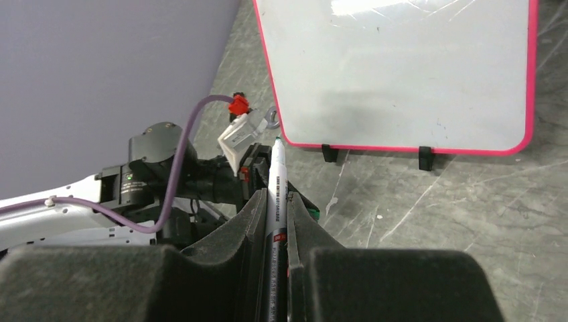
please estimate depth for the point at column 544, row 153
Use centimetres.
29.8 cm.

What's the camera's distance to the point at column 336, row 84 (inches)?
16.0 in.

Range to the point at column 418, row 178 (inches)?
14.9 in.

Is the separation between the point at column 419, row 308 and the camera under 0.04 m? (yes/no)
Yes.

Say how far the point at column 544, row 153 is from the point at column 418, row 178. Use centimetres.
12.9 cm.

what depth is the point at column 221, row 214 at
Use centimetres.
66.0 cm.

